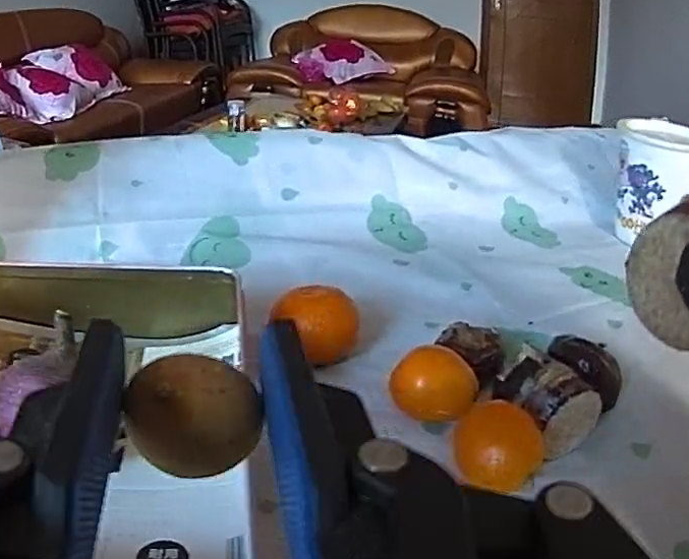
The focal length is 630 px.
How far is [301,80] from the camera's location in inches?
134.96

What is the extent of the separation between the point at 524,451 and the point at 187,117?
10.532 feet

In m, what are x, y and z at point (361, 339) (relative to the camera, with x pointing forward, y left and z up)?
(0.351, -0.010, -0.034)

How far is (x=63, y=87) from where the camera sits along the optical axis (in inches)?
98.94

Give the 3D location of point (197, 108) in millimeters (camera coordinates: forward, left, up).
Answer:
(3306, 806, 955)

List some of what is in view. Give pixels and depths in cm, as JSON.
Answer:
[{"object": "brown fruit", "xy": [194, 413], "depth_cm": 11.0}, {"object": "tin", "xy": [46, 281], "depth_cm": 30.0}]

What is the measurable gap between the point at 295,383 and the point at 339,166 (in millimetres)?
419

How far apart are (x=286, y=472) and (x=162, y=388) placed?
0.034 metres

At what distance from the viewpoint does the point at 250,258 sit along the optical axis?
0.428 meters

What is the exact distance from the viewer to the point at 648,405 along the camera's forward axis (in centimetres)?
30.1

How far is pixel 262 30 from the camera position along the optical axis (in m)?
4.292

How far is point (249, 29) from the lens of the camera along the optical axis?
4.146m

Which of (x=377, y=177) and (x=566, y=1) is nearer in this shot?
(x=377, y=177)

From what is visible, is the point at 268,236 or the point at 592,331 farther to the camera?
the point at 268,236

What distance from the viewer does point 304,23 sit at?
3835 mm

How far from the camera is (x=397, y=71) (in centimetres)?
356.7

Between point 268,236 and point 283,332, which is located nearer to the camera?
point 283,332

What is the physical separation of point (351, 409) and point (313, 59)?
362.4 cm
